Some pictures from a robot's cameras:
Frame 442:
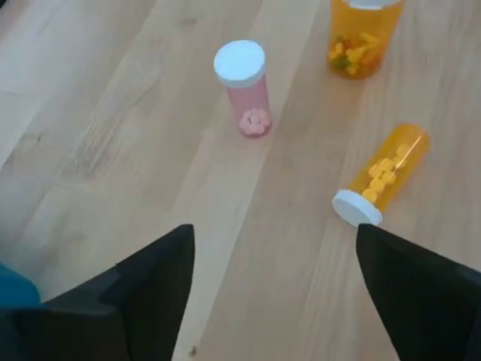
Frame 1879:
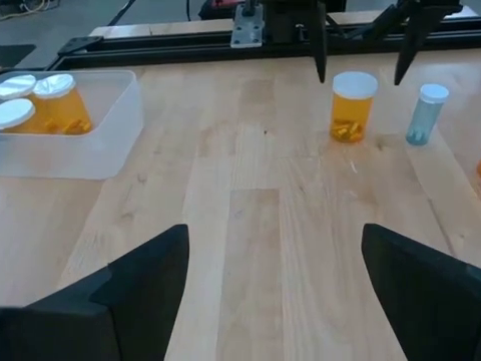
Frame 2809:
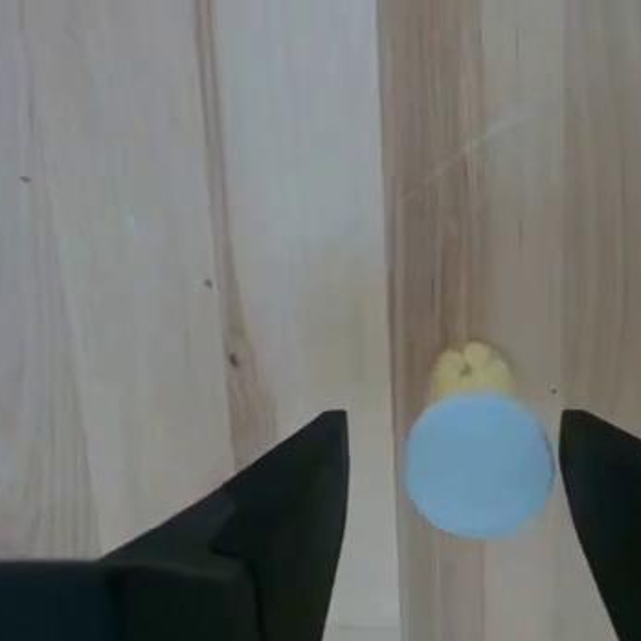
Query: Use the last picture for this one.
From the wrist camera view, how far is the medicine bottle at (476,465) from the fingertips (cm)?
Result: about 0.6cm
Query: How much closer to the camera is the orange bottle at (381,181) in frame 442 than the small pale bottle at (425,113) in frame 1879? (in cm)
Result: 15.1cm
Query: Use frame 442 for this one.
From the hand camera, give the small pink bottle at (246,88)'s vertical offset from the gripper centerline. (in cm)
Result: 4.4cm up
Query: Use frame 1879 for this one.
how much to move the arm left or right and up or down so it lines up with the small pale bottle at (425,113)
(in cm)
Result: 16.9cm to the right and 1.0cm up
